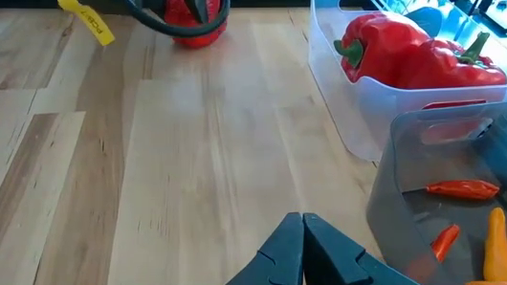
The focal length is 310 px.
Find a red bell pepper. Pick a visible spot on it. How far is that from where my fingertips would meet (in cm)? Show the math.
Where the fingertips would meet: at (308, 227), depth ≈ 10.9 cm
Red bell pepper: at (383, 36), depth ≈ 27.1 cm
Forward = object depth − fingertip depth = 27.1 − 10.9 = 16.2 cm
Right of the fingertips ≈ 8.2 cm
Down from the fingertips ≈ -13.9 cm
Total distance = √(forward² + right² + down²) = √(16.2² + 8.2² + (-13.9)²) = 22.9 cm
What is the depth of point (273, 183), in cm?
25.4
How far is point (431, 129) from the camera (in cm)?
21.3
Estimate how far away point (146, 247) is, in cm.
21.1
